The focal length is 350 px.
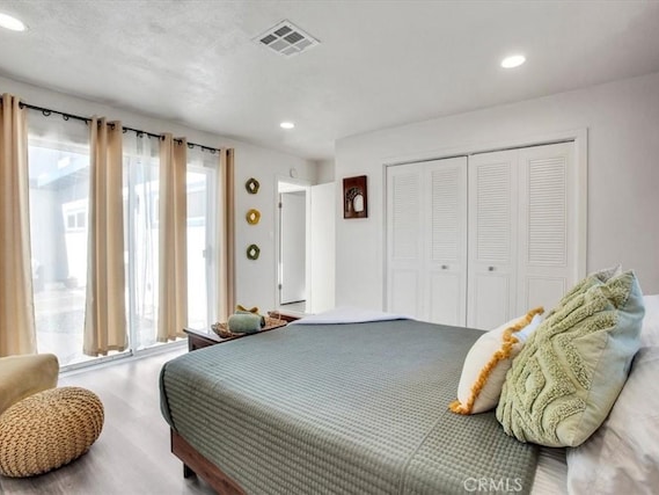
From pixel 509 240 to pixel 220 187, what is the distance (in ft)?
10.5

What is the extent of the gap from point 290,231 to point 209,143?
261 cm

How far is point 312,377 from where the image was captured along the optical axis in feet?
4.77

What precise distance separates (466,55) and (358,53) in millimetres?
736

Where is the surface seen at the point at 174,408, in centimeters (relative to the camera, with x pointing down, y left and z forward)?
(74, 72, 160)

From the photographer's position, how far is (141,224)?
3496 millimetres

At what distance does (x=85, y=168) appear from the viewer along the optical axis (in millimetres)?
3153

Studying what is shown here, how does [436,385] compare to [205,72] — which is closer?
[436,385]

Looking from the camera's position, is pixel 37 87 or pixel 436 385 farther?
pixel 37 87

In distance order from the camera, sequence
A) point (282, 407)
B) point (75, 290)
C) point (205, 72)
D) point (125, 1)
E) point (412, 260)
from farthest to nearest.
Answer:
point (412, 260)
point (75, 290)
point (205, 72)
point (125, 1)
point (282, 407)

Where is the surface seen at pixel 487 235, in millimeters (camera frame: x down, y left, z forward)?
(-111, -1521, 3378)

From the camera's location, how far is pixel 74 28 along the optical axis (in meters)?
2.05

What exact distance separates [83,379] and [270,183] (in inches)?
120

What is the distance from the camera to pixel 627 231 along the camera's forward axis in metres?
2.76

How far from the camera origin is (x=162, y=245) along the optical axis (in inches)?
141

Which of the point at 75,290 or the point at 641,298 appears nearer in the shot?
the point at 641,298

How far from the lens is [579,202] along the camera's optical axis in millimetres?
2912

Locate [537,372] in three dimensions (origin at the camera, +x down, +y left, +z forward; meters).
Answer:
(0.33, -0.55, 0.92)

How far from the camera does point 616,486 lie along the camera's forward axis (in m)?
0.75

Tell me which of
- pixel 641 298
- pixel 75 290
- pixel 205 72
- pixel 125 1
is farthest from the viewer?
pixel 75 290

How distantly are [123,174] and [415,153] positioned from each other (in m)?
2.97

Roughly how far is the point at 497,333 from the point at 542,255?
2256mm

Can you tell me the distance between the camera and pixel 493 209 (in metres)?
3.34
